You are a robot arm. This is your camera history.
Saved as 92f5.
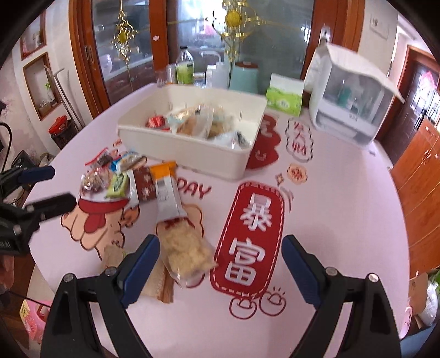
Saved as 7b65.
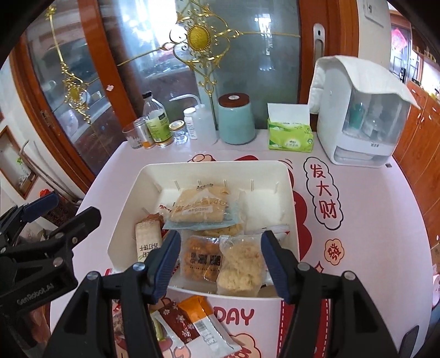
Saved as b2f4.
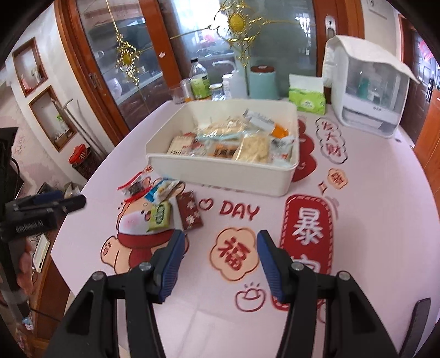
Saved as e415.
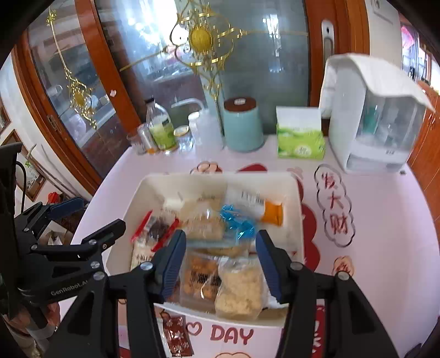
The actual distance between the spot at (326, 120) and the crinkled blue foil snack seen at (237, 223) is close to 404 mm.
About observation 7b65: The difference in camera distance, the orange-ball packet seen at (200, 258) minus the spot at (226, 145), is -244 mm.
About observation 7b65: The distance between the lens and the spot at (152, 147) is 555 mm.
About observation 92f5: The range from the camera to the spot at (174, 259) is 203 mm.
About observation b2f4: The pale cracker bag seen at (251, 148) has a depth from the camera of 279 mm.
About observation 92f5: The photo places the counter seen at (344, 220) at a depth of 272 mm.
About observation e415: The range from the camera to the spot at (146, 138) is 503 mm.
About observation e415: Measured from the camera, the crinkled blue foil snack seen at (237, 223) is 258 mm away.
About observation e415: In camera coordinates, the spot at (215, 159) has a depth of 467 mm.
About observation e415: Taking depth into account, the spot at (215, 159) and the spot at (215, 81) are 238 mm apart.
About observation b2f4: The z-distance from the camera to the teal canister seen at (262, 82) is 474 mm.
